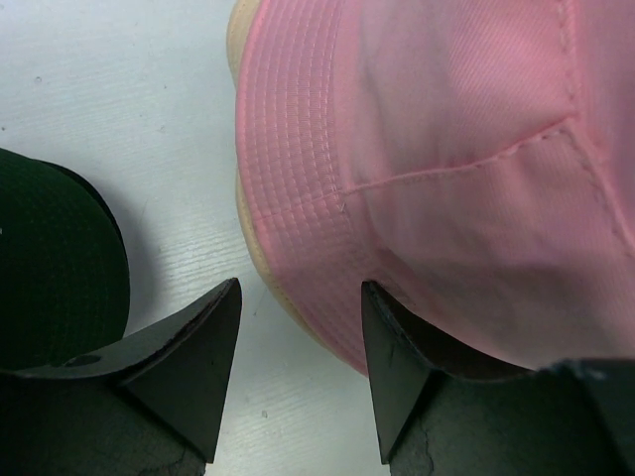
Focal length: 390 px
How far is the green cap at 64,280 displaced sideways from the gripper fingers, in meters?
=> left by 0.109 m
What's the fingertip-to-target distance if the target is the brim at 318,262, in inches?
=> 0.5 in
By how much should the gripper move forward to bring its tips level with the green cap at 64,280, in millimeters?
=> 15 mm
